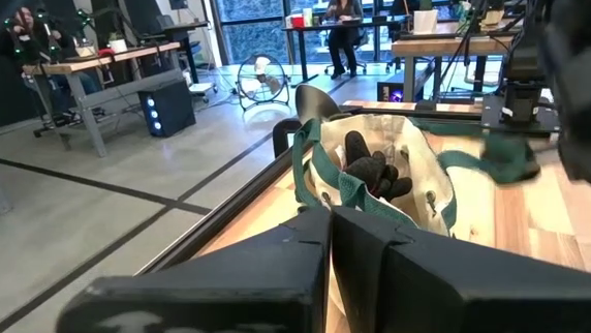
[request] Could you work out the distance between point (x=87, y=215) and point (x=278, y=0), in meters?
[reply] 3.90 m
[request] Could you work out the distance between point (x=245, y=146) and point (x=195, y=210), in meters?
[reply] 1.07 m
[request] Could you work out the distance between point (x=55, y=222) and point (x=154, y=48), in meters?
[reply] 1.93 m
